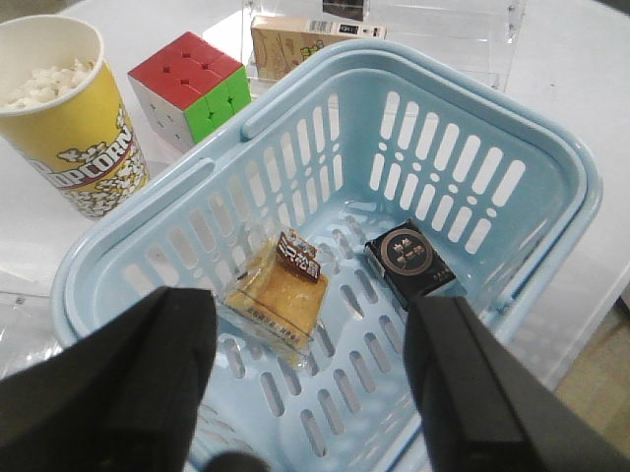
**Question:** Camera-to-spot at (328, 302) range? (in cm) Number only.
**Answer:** 45.9

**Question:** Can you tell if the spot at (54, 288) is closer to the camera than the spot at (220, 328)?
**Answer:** yes

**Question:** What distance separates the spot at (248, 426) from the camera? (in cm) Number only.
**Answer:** 40.2

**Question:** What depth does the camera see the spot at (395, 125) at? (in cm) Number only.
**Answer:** 41.6

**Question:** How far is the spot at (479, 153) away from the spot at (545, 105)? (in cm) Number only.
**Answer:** 28.4

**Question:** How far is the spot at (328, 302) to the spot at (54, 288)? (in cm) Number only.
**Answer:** 24.6

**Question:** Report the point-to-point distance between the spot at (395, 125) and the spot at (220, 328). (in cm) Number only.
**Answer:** 24.4

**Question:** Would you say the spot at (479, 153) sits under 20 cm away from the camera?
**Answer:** no

